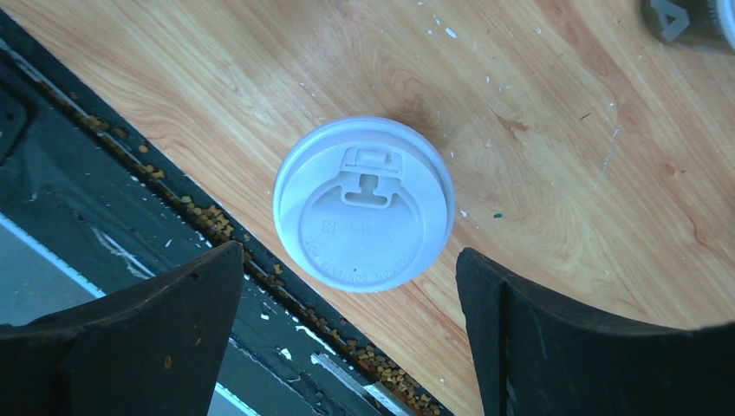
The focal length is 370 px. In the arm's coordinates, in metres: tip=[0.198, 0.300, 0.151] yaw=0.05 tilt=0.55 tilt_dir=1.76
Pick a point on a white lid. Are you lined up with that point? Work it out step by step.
White lid: at (363, 190)
Going straight down, the gripper lands at: (357, 224)
Gap right in the image ≈ 0.003 m
Gap up in the image ≈ 0.016 m
Image right, in the arm's axes = (cos(yaw), sin(yaw)) = (cos(0.05), sin(0.05)) = (0.999, 0.050)
Image up, in the arm's axes = (-sin(yaw), cos(yaw)) = (-0.050, 0.999)
Move = gap right * image right + gap up * image up = 0.003 * (0.999, 0.050) + 0.016 * (-0.050, 0.999) = (0.002, 0.016) m
Target = tip + move = (0.198, 0.300) + (0.002, 0.016) = (0.200, 0.316) m
Distance to move = sqrt(0.002^2 + 0.016^2) = 0.016 m
Lined up (within 0.02 m)? 0.016 < 0.02, so yes
